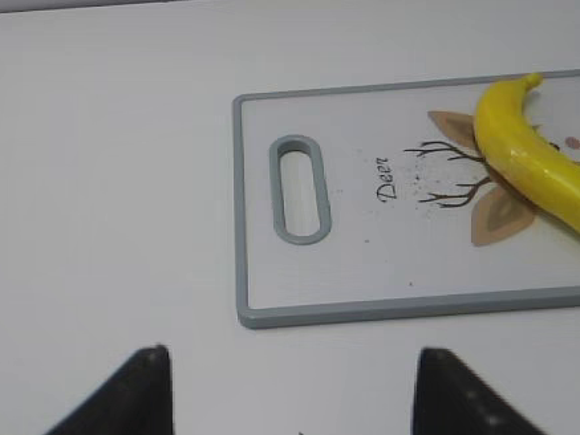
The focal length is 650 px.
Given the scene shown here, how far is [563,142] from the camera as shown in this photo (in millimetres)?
504

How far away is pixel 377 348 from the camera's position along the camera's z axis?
0.40m

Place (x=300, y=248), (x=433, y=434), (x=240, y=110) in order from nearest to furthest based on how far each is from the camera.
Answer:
(x=433, y=434) → (x=300, y=248) → (x=240, y=110)

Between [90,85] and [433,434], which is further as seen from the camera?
[90,85]

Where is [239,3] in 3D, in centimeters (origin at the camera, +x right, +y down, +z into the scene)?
(-5.1, -21.8, 66.4)

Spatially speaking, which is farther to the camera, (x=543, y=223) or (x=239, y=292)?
(x=543, y=223)

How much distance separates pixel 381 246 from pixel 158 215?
16.2 cm

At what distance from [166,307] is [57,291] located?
75mm

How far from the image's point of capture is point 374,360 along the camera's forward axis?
39.1cm

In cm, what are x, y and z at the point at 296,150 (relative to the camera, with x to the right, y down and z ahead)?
(0.5, -5.3, 51.3)

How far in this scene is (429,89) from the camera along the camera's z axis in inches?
21.81

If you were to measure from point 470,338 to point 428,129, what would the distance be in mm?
188

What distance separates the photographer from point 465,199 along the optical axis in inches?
18.41

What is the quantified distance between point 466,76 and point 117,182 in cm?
31.0

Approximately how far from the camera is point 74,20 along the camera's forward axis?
2.136 feet

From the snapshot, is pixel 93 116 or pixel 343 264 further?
pixel 93 116

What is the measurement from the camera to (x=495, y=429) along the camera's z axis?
8.8cm

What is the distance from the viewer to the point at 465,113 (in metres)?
0.53

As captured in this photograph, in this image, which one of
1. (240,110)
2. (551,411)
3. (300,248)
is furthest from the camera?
(240,110)

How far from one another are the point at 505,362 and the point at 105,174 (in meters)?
0.32

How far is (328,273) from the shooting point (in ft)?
1.40

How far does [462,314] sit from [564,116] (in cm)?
21.3

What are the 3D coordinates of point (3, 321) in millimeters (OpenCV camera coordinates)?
(-183, 67, 416)
